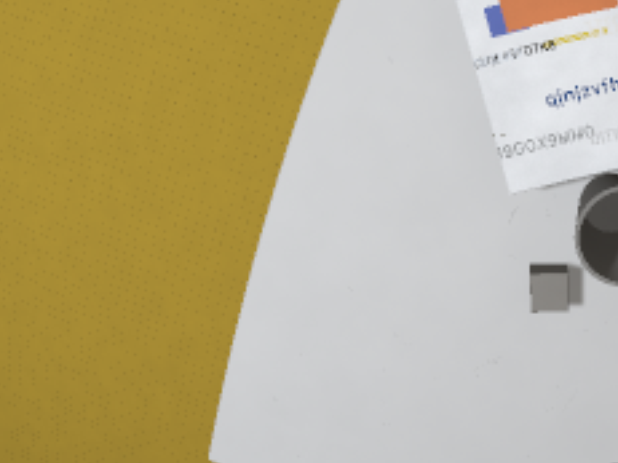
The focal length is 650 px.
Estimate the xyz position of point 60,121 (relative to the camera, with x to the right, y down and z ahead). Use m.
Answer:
(-0.539, -0.239, 1.331)

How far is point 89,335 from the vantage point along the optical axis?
1476mm

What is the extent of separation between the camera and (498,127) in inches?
16.05

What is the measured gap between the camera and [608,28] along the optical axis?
0.367 metres

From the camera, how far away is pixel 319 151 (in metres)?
0.493

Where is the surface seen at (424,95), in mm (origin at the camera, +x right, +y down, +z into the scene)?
(79, -98, 457)

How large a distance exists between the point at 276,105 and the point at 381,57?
738mm

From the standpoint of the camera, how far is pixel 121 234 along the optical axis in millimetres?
1363

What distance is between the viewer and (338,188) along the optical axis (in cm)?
49.7

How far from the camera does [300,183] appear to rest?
19.87 inches

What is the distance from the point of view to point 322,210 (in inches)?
19.92

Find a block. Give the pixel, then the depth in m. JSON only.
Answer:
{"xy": [549, 287], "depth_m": 0.446}
